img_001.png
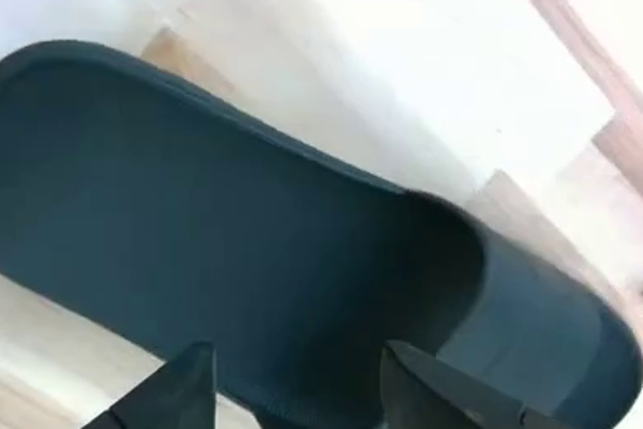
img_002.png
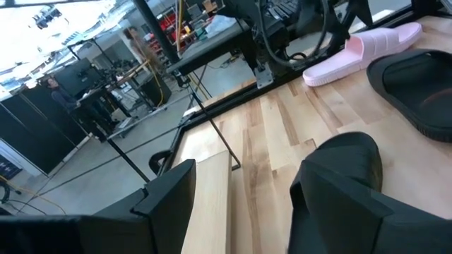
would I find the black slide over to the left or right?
right
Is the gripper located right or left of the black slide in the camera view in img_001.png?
right
